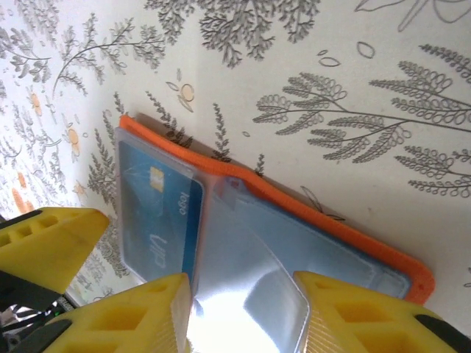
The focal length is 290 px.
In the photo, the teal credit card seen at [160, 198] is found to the left of the gripper.
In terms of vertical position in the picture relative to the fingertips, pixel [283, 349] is further down.
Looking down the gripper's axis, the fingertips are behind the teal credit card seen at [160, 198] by 5 cm.
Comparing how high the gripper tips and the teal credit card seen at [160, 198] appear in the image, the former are lower.
